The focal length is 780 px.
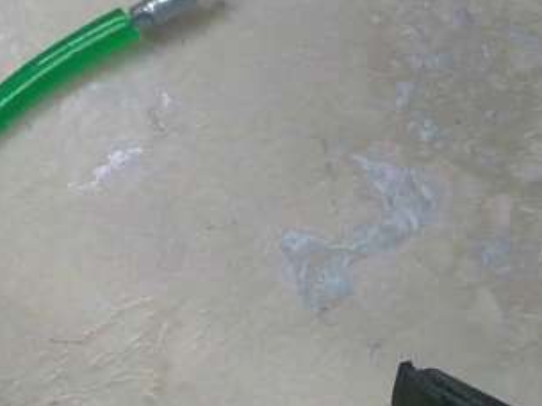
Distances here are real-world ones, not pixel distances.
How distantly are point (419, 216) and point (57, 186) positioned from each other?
0.129 m

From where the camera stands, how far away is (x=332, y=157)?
27.2 cm

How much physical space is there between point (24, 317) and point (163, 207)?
6.5cm

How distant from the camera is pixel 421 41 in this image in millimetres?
273

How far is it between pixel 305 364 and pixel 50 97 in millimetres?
134

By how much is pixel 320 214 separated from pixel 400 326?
0.046m

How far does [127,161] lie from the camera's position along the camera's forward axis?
0.278 m

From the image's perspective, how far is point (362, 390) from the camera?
0.263m

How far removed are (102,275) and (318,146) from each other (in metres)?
0.089

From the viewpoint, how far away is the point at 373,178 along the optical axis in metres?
0.270

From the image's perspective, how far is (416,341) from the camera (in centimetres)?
26.4

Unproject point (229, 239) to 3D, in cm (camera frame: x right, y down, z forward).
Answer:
(-1.5, 1.3, 27.2)

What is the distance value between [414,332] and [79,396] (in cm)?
11.9

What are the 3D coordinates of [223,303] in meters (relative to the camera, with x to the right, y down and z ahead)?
(-0.017, 0.035, 0.270)

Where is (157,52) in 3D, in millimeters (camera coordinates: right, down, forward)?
(-42, -55, 281)

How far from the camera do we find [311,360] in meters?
0.266

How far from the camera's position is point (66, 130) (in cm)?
28.1

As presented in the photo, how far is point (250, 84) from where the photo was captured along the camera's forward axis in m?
0.277
